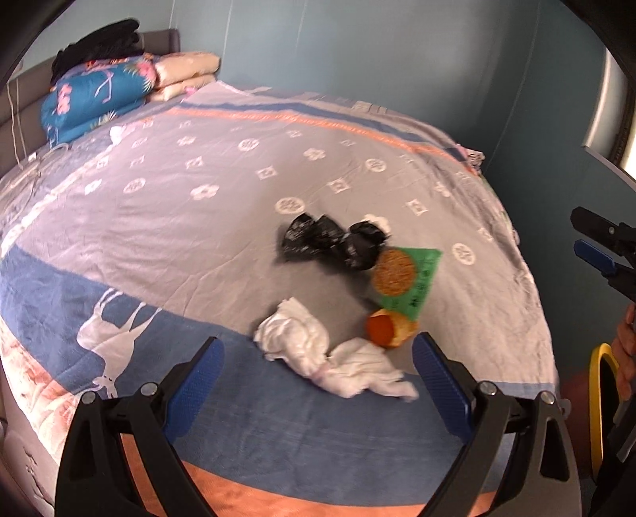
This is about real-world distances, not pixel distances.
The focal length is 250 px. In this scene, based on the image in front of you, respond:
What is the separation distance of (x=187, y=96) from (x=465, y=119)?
1.558 metres

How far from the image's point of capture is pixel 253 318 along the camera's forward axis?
0.230 meters

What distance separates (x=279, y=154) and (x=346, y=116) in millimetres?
364

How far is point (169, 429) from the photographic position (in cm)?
5.4

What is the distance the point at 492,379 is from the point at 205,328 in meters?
0.313

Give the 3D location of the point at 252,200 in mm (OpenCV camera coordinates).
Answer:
(-103, -109, 360)

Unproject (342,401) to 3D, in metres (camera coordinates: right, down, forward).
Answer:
(0.020, 0.110, 0.184)

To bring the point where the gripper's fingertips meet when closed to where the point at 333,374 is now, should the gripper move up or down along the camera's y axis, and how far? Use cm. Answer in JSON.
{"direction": "down", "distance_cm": 4.4}

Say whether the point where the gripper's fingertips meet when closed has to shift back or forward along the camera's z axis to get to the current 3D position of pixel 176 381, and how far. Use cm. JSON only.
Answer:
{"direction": "back", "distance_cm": 6.0}

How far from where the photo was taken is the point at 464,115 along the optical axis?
3.682 ft

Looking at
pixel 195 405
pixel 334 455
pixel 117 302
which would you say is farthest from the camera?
pixel 117 302

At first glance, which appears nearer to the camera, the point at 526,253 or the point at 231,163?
the point at 231,163

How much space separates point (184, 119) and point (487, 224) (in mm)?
850

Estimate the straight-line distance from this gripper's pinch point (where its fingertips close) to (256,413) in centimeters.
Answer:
9.9

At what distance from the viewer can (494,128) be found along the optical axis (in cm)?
108.3

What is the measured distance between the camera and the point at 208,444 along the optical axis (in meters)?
0.137

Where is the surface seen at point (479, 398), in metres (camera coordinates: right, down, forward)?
(0.054, 0.043, 0.061)

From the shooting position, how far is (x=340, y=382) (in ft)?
0.561

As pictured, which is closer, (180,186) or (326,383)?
(326,383)

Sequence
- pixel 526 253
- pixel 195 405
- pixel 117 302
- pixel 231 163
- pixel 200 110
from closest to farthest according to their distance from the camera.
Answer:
pixel 195 405
pixel 117 302
pixel 231 163
pixel 200 110
pixel 526 253

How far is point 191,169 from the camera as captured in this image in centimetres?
39.6

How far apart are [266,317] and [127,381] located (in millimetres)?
151

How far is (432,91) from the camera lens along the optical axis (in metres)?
1.094

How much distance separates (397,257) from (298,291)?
11.0 cm

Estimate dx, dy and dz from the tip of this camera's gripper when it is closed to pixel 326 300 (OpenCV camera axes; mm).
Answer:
(8, -3, 128)

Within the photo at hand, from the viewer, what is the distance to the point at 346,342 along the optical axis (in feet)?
0.711
